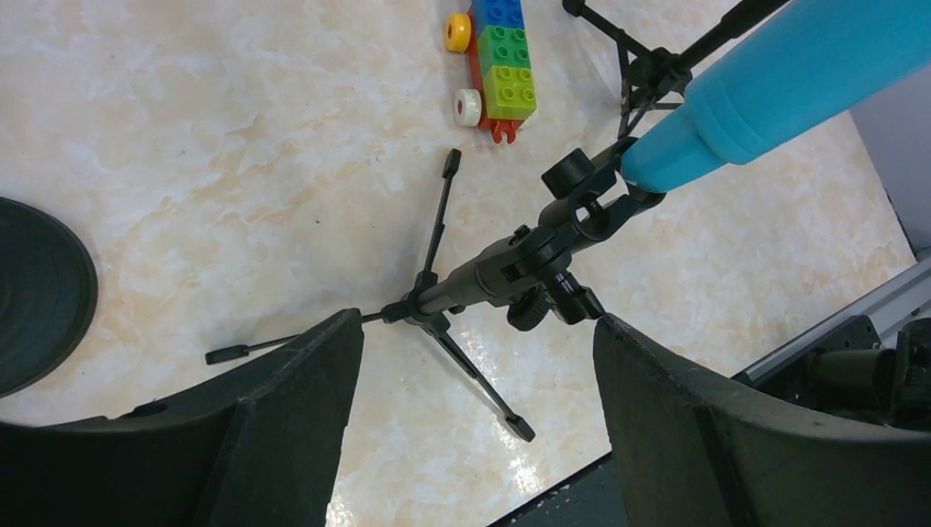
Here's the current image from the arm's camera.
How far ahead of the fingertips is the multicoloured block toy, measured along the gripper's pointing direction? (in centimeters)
24.7 centimetres
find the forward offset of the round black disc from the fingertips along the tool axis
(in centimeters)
6.7 centimetres
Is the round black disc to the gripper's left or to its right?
left
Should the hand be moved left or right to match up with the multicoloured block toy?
right
